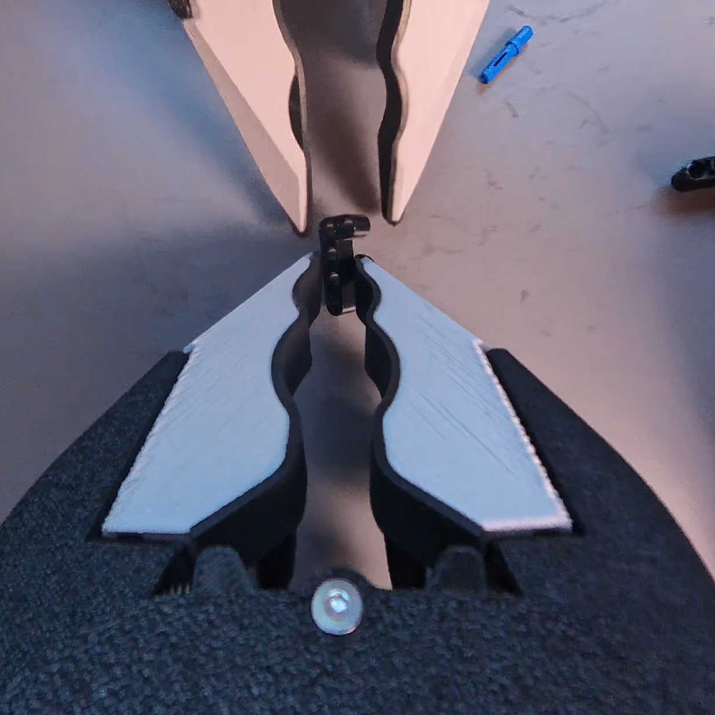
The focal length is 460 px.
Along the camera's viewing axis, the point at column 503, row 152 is 157 mm out.
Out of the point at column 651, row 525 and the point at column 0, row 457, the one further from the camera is the point at column 0, row 457.
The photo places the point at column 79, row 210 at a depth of 162 mm.
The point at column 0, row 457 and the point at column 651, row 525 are 187 mm apart.
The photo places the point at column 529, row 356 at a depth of 154 mm.
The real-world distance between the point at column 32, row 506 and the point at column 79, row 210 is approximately 134 mm.
